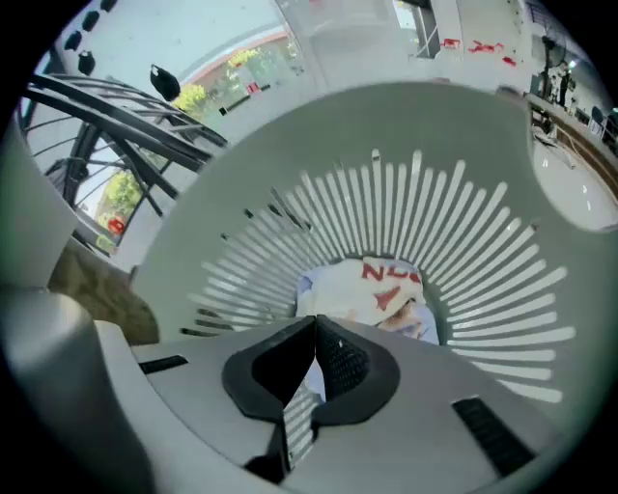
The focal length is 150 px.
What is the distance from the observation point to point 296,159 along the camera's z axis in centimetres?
13.5

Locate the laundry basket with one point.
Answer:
[464,288]

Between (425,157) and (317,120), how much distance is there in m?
0.104

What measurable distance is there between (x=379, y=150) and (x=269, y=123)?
0.103 meters

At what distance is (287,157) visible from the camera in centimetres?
13.0

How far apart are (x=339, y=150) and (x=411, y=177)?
8.1 cm

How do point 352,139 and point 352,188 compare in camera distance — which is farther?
point 352,188

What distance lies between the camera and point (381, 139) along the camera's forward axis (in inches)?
4.32

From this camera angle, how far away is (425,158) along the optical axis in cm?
10.7

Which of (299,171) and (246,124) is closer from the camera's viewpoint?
(299,171)

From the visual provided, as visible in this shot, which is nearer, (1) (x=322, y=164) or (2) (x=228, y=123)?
(1) (x=322, y=164)

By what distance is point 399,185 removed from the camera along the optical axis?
0.144 m

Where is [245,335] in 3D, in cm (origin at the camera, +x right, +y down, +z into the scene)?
(-4.1, 5.1, 7.1)

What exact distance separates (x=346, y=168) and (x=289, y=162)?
6.1 centimetres

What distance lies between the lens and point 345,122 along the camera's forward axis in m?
0.101

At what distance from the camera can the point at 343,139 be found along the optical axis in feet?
0.385

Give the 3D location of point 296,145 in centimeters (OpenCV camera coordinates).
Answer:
(-1.9, -9.5, 12.1)

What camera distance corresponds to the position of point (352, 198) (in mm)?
177
